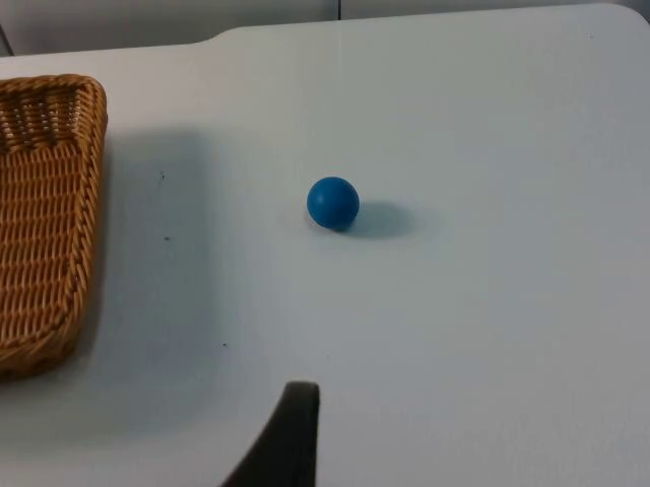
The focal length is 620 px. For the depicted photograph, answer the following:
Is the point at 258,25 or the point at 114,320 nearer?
the point at 114,320

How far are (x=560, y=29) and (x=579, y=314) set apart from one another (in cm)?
40.3

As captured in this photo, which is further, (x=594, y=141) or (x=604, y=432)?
(x=594, y=141)

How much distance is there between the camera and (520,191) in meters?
0.549

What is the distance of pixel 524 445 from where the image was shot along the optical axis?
39.9cm

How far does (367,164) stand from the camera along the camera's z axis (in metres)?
0.577

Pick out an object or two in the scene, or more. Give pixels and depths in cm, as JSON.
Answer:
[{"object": "ball", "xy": [333, 201], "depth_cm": 49.6}]

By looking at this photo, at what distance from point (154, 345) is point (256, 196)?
16.8 centimetres

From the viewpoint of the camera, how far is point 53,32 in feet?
2.510

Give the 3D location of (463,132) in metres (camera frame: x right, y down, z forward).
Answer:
(0.136, -0.125, 0.603)

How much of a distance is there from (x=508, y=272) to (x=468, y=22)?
0.375 metres

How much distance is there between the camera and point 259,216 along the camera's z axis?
1.765 ft

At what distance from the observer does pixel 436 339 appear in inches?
17.80

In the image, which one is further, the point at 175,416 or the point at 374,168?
the point at 374,168

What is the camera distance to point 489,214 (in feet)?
1.746

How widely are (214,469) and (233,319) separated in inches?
4.54

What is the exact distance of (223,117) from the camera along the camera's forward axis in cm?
63.1

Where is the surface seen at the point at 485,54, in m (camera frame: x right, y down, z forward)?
(0.179, -0.229, 0.688)
